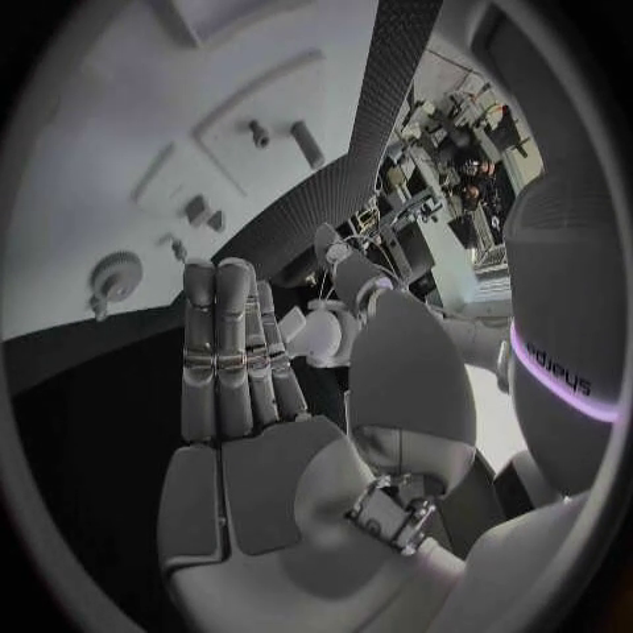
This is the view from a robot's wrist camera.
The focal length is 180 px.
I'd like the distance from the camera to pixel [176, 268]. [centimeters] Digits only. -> 21.6
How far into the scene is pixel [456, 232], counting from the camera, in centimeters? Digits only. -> 220.1
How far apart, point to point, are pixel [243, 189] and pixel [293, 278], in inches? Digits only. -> 47.4
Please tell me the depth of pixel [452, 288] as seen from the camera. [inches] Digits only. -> 107.8
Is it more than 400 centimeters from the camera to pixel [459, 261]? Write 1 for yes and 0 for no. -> 0
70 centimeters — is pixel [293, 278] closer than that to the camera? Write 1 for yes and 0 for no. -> 0
